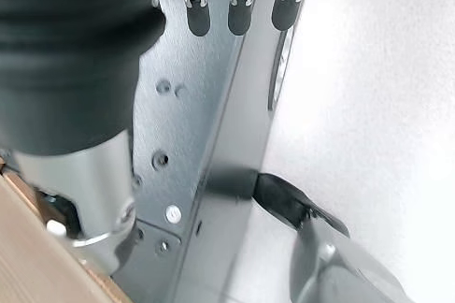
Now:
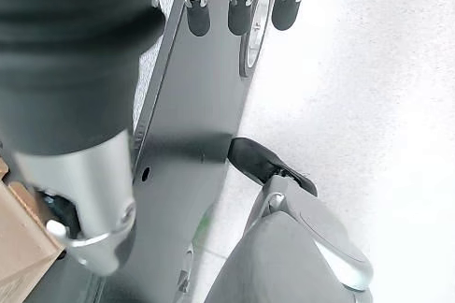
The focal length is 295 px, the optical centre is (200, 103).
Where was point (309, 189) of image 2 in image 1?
[342, 230]
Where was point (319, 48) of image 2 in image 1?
[343, 81]
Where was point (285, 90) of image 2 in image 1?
[310, 124]
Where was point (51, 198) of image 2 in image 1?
on the gripper
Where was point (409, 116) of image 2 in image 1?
[443, 152]
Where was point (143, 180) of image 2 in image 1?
[195, 238]
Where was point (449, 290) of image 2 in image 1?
out of view
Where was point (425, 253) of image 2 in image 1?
out of view
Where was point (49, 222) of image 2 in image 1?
on the gripper
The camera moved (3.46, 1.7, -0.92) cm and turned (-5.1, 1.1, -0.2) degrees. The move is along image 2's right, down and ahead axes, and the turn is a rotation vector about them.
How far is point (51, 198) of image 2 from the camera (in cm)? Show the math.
In image 1: it moves with the camera, so can't triangulate
Depth by eye ≈ 7.3 cm
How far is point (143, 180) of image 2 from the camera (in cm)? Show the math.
In image 1: (195, 238)
Lens distortion: small
Corrected for the turn = (195, 238) rotated by (5.1, -1.1, 0.2) degrees = (189, 207)
Parallax in x = 189 − 143 = 46 px
Pixels from centre = 189 − 200 = -11 px
Depth = (focal length × move right − pixels from centre × move ahead) / parallax = (295 × 3.46 − (-11) × (-0.92)) / 46 = (1020.7 − 10.12) / 46 = 1010.58 / 46 = 22.0 cm
